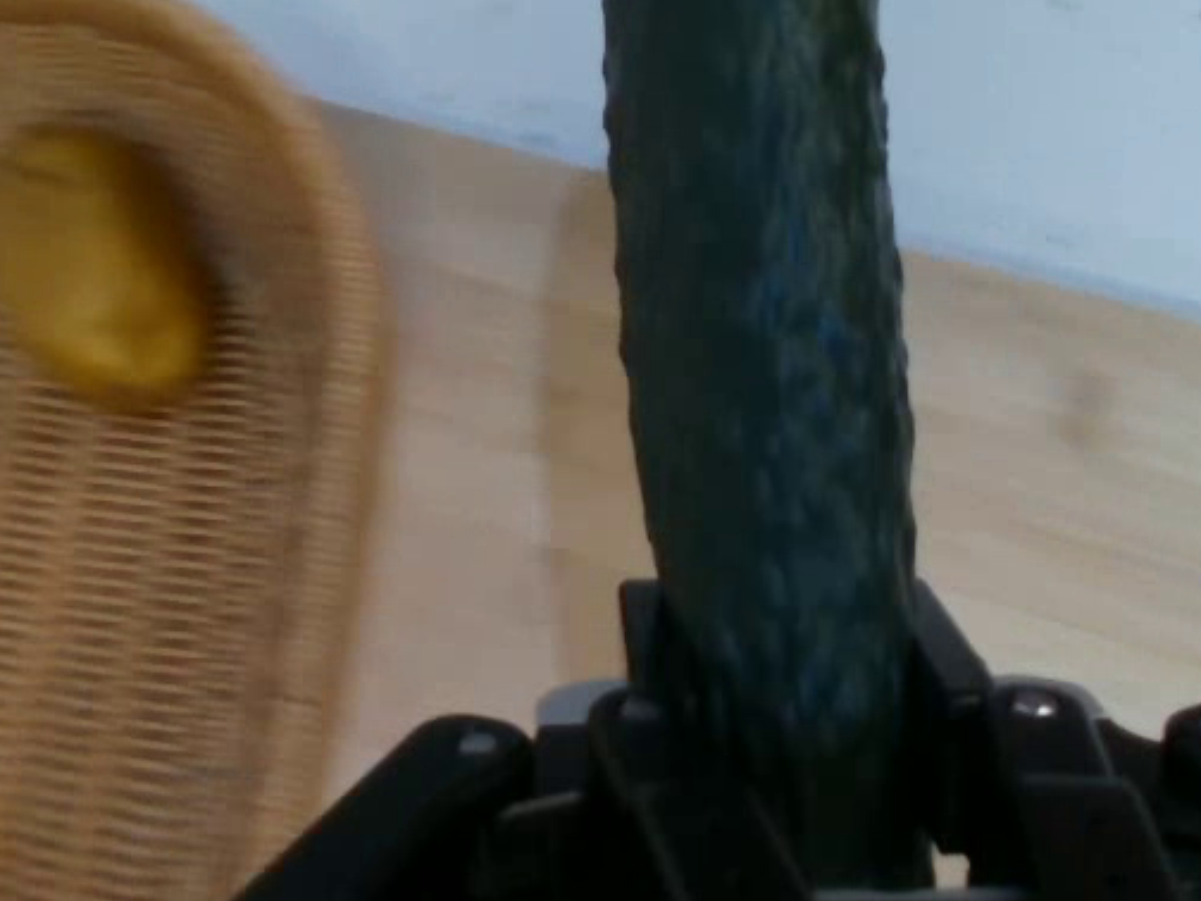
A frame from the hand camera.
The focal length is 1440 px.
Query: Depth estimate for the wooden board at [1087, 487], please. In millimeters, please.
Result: 391 millimeters
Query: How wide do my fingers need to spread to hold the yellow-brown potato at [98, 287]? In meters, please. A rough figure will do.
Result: 0.06 meters
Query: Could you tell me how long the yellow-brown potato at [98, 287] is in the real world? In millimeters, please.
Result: 87 millimeters
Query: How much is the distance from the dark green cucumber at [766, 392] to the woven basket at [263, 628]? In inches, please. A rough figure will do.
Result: 12 inches
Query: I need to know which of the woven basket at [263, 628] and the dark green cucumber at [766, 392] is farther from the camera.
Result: the woven basket
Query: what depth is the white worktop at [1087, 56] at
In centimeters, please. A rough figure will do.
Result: 44 centimeters
